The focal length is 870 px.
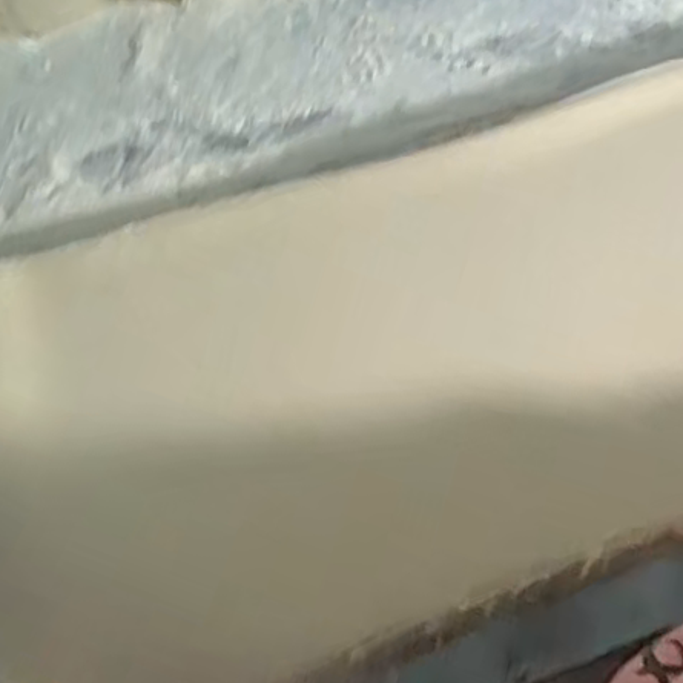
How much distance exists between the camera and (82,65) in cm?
70.3

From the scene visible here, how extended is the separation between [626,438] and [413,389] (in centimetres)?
11.7

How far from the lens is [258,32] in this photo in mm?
711

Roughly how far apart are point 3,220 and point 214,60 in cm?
21.0

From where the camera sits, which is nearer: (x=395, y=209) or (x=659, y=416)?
(x=659, y=416)

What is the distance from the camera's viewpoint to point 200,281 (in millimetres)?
499

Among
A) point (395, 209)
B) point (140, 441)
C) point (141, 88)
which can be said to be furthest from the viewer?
point (141, 88)

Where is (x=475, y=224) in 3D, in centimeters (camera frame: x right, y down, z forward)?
(8.1, -7.1, 51.8)

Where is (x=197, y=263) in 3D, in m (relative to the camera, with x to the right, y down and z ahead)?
(-0.083, -0.046, 0.504)

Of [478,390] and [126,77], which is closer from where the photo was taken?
[478,390]

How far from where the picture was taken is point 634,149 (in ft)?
1.714

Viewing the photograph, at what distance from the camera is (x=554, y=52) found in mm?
687

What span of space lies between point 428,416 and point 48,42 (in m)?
0.477

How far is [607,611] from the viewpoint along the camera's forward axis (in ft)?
1.622

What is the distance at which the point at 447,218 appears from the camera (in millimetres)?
519

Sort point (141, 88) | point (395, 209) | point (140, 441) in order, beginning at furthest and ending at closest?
1. point (141, 88)
2. point (395, 209)
3. point (140, 441)

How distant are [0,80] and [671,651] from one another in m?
0.650

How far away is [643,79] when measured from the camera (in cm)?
52.9

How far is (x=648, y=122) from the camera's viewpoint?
0.523 meters

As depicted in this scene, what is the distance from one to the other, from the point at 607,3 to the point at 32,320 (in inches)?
20.90

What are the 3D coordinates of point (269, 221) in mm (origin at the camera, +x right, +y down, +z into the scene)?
(-43, -72, 514)

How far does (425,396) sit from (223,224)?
0.511 feet
